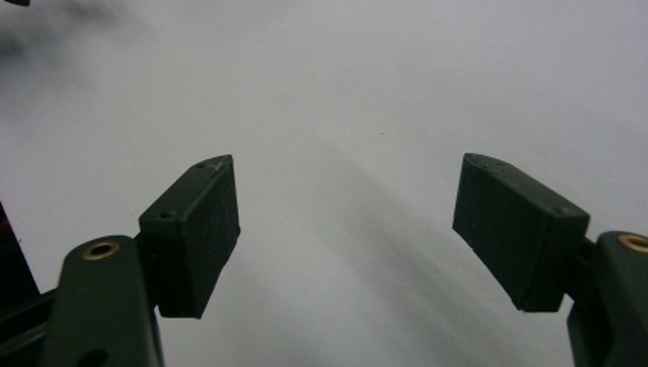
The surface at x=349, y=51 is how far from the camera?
roughly 8.4 inches
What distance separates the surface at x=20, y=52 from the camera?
roughly 12.1 inches
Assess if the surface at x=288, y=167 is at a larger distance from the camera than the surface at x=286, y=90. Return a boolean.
false
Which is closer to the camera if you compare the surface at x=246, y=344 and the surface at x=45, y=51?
the surface at x=246, y=344
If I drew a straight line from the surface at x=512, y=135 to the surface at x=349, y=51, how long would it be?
roughly 4.3 inches
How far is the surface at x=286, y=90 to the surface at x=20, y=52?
roughly 11.1 inches
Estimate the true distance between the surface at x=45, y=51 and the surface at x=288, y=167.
roughly 11.2 inches
